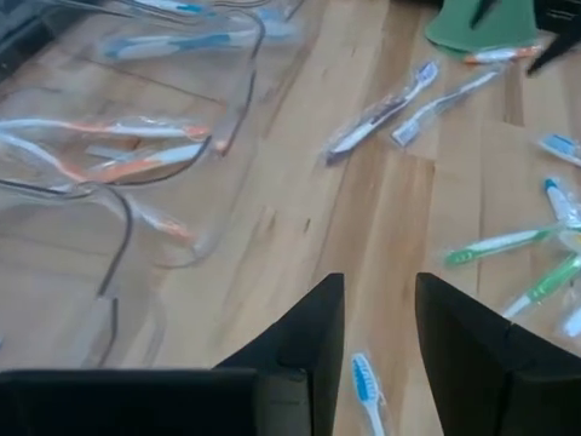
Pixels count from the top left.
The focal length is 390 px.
(1) If the end effector travels 13 cm straight along where it's pointed, does it stop short of the toothbrush seen at (364,380)?
Solution: No
(2) Give the up/down error between the gripper's forward axis and the toothbrush seen at (364,380), measured in the wrist camera view. [centimeters]
Solution: Down by 11.7 cm
